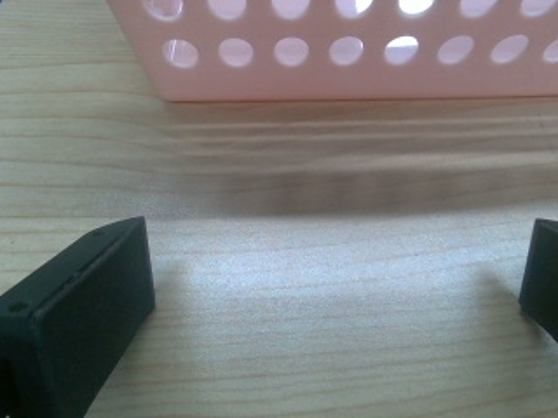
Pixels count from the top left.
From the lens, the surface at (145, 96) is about 18.5cm away.
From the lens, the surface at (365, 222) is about 14.7cm away.
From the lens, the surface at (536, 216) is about 14.4cm away.
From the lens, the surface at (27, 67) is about 19.9cm away.
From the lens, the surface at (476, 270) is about 13.5cm away.
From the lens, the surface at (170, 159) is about 16.6cm away.
